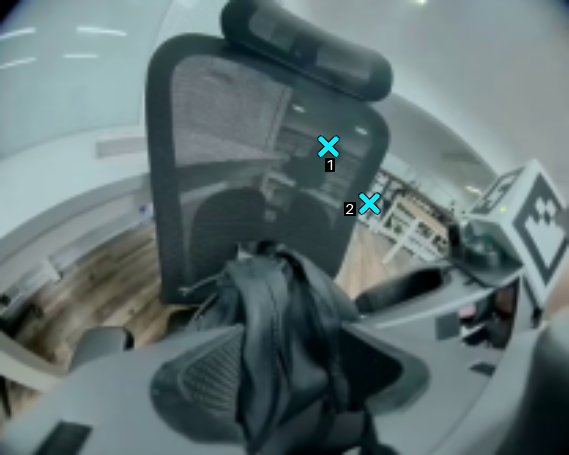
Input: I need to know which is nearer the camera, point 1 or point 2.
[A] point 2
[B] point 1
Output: B
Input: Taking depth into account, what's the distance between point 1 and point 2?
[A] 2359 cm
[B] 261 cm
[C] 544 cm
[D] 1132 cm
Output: B
